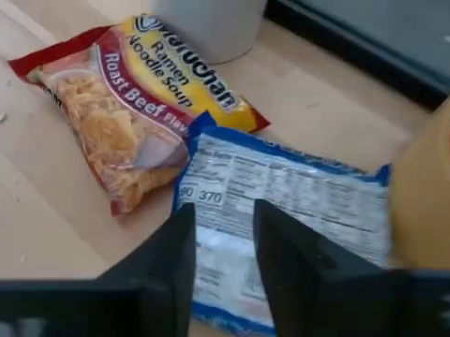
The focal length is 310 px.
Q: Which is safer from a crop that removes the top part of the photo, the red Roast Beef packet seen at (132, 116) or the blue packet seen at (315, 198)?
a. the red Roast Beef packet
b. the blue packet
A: b
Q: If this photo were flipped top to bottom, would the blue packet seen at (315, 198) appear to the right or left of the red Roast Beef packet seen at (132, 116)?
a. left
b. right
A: b
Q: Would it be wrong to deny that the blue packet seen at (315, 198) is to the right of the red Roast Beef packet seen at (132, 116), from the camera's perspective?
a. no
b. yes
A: b
